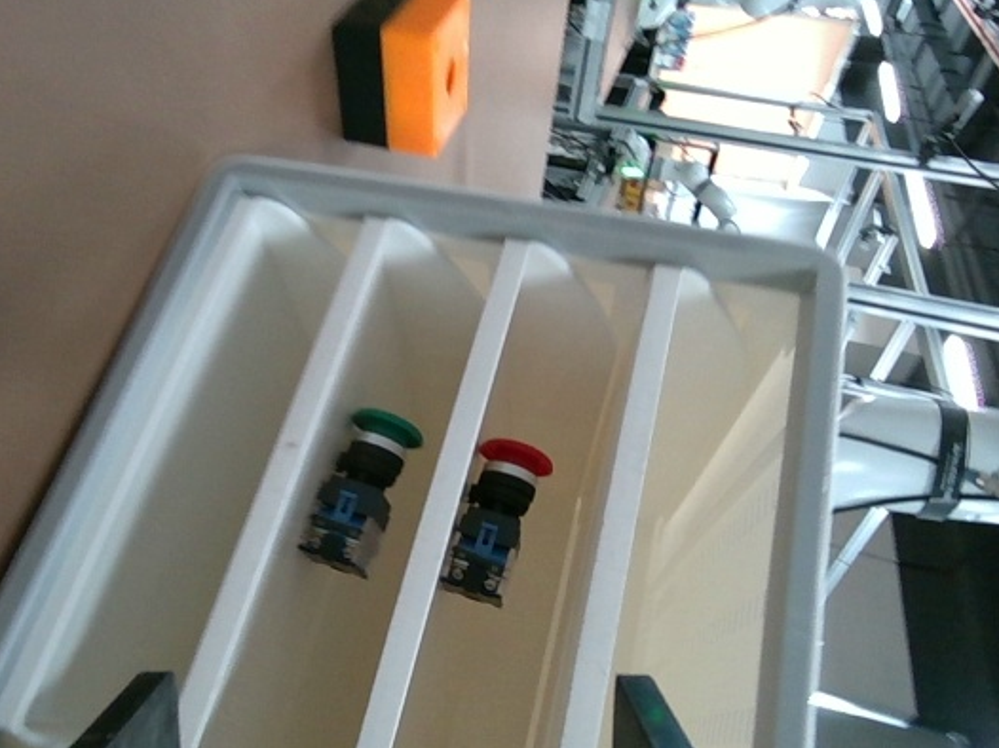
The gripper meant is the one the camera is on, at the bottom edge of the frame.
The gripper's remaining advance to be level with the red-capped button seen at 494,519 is 19.3 centimetres.
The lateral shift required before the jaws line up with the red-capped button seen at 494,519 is 3.5 centimetres right.
